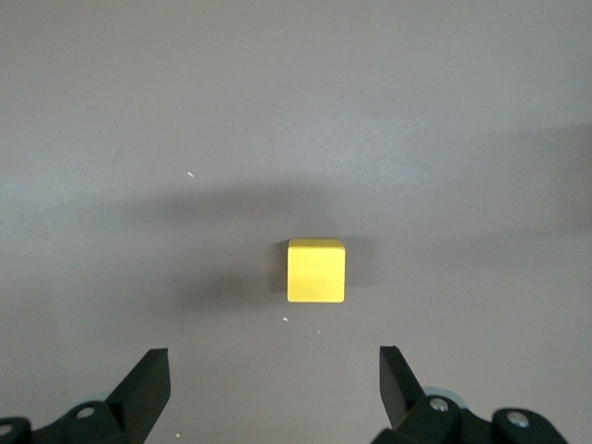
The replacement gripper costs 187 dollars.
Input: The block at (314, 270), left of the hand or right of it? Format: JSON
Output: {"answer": "right"}
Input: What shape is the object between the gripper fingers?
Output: It is shaped like a cube with slightly rounded edges.
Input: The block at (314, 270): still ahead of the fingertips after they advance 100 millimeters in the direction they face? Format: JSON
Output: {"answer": true}
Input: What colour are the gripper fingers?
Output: Black
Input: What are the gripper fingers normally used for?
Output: They are normally used for grasping and holding objects.
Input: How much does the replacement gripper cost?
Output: The replacement gripper costs 187 dollars.
